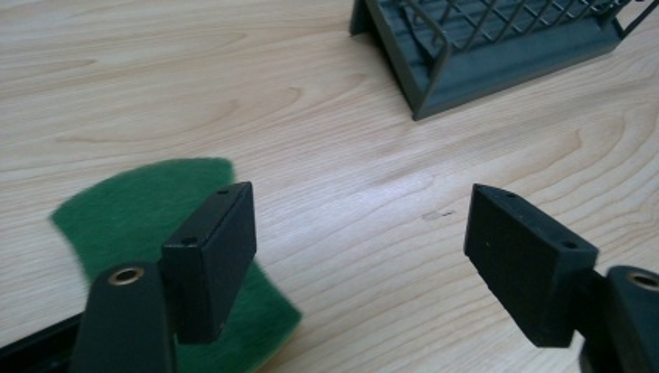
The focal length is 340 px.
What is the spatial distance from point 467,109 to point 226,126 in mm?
166

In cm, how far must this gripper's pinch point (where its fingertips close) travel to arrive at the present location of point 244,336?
6.4

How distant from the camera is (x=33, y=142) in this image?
7.07 inches

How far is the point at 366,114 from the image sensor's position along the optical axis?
0.225 m

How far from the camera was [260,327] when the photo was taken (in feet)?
0.416

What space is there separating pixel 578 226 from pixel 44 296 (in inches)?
11.23

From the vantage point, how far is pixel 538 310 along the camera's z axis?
72mm

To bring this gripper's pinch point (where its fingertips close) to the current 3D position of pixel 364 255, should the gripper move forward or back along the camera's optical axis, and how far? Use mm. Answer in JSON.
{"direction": "forward", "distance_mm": 63}

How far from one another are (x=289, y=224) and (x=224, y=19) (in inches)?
6.73

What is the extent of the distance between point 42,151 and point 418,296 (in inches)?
8.31

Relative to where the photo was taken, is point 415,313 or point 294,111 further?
point 294,111

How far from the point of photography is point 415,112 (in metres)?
0.224

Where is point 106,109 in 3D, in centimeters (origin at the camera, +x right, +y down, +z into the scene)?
(-13.1, -4.5, 19.6)

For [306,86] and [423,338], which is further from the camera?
[306,86]

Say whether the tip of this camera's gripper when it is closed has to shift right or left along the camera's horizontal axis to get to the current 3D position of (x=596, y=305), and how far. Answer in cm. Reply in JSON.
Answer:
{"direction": "right", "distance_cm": 4.2}

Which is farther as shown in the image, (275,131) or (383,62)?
(383,62)

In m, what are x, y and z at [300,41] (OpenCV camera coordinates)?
(-0.022, -0.109, 0.251)

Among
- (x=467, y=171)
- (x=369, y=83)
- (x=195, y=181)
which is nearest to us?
(x=195, y=181)

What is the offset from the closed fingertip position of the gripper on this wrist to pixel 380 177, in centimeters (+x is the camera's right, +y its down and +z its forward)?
(2.0, -1.3, 8.8)

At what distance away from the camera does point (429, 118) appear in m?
0.231

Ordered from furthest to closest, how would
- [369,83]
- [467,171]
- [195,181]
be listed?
[369,83] > [467,171] > [195,181]

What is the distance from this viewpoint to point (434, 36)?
22.1 cm

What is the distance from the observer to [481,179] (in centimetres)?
21.3

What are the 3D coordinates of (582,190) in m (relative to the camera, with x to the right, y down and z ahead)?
(0.166, 0.002, 0.221)

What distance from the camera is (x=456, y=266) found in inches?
7.14

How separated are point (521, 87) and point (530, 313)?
24.0cm

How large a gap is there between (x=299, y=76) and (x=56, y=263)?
0.563 ft
